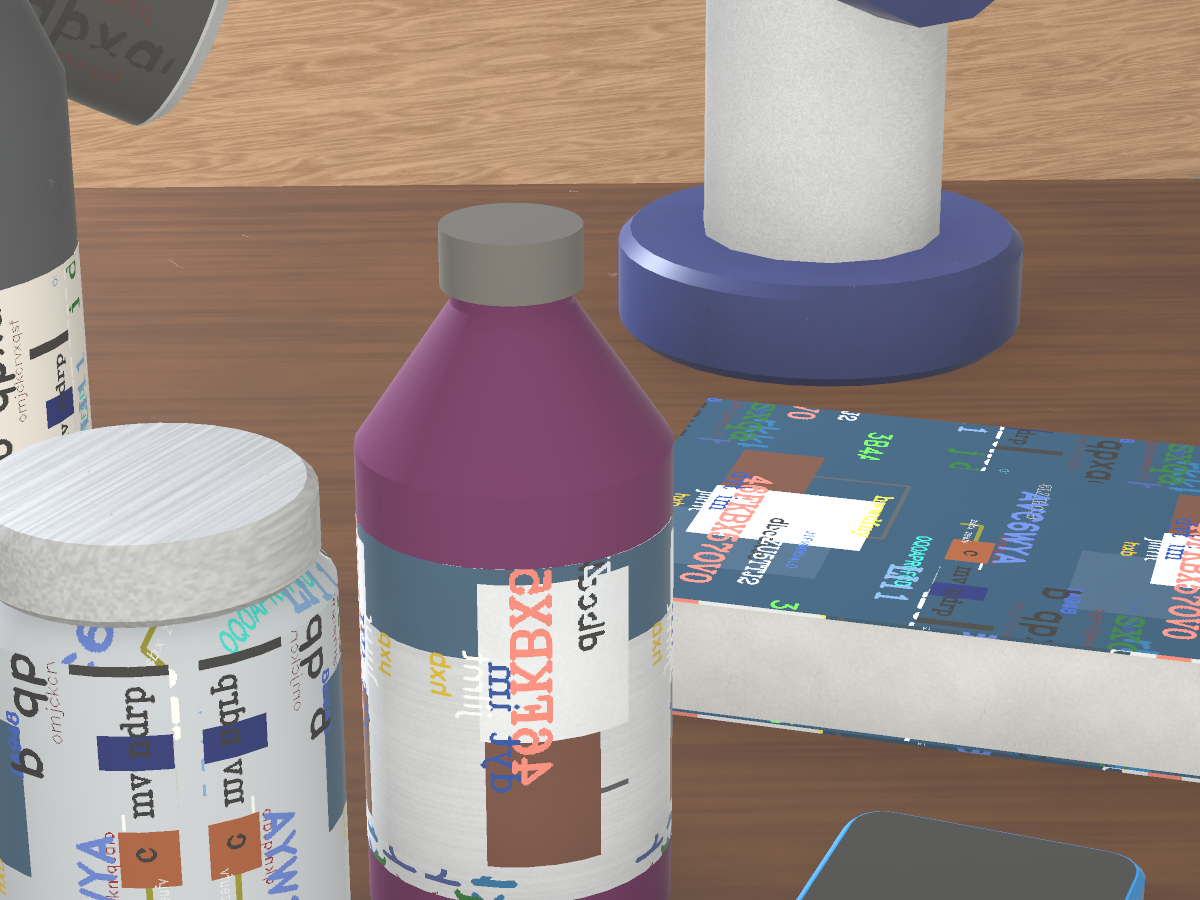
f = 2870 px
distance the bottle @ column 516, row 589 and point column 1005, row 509 approx. 22.4 cm
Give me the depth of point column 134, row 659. approx. 47.7 cm
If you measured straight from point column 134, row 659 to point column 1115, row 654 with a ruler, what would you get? approx. 29.2 cm
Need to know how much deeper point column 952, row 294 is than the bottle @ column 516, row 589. approx. 36.6 cm
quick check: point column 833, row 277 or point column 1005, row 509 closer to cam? point column 1005, row 509
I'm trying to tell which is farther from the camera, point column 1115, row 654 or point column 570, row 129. point column 570, row 129
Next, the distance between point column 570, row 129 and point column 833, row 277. approx. 304.4 cm
